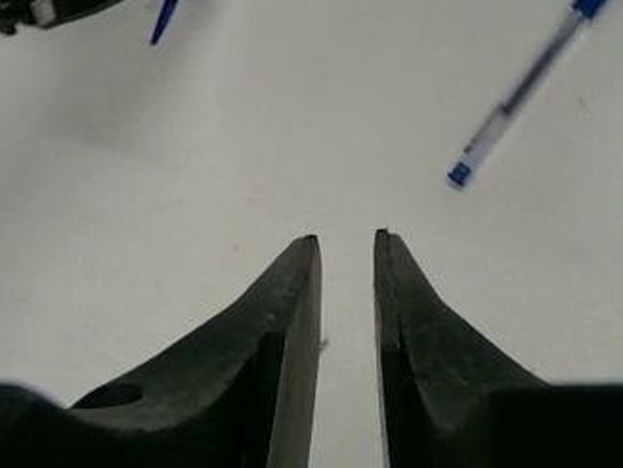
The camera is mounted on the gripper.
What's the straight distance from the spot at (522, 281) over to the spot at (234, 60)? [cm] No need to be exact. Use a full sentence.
From the spot at (522, 281) to the spot at (234, 60) it is 17 centimeters.
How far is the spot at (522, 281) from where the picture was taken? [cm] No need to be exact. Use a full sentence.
The distance from the camera to the spot at (522, 281) is 29 centimeters.
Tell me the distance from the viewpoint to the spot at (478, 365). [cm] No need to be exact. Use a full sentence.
The estimated depth of the spot at (478, 365) from the camera is 8 centimeters.
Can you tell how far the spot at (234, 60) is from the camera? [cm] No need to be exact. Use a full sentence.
The spot at (234, 60) has a depth from the camera of 36 centimeters.
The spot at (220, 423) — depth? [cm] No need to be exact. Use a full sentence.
From the lens, the spot at (220, 423) is about 7 centimeters away.
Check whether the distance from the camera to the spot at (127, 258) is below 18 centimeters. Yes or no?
no
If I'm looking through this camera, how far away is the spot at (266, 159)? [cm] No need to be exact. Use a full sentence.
In this image, the depth of the spot at (266, 159) is roughly 35 centimeters.
